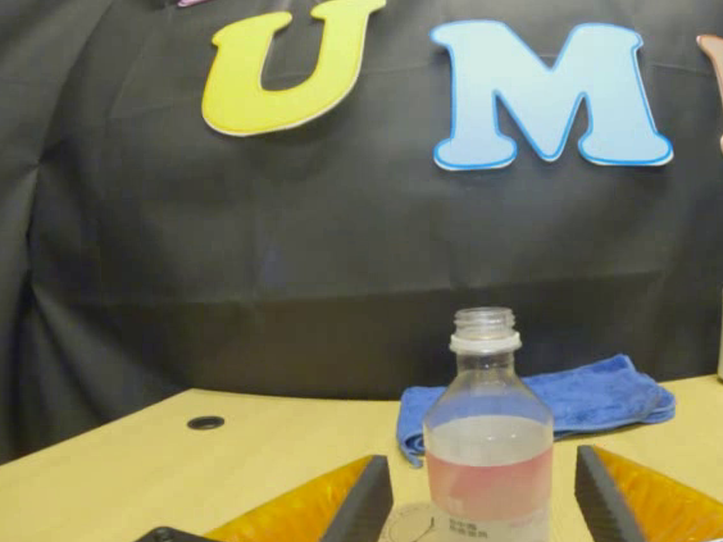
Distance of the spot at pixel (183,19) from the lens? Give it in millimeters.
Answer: 728
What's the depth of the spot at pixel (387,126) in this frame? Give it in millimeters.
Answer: 599
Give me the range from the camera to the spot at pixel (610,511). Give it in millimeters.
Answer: 79
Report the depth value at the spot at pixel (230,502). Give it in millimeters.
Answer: 338
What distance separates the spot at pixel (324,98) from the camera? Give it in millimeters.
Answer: 620
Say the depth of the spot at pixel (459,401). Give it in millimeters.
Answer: 171
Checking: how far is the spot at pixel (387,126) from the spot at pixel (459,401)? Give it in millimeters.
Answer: 534
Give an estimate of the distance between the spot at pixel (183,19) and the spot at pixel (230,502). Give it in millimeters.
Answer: 1036
